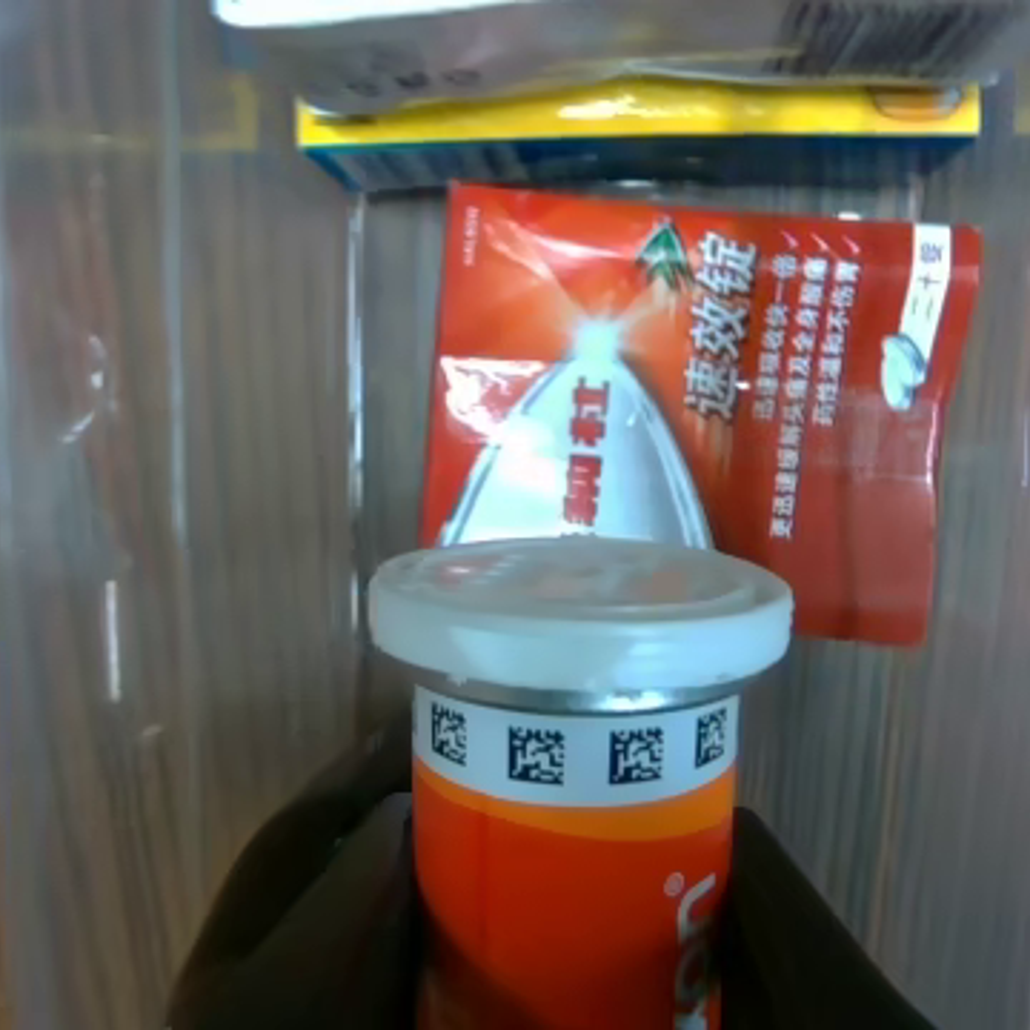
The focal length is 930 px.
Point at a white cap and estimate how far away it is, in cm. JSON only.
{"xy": [582, 619], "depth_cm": 7.1}
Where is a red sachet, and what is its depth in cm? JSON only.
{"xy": [808, 373], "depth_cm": 15.2}
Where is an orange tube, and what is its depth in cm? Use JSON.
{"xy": [567, 856], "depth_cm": 7.2}
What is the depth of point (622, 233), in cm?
15.0
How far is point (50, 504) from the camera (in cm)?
20.5
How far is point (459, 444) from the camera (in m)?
0.159
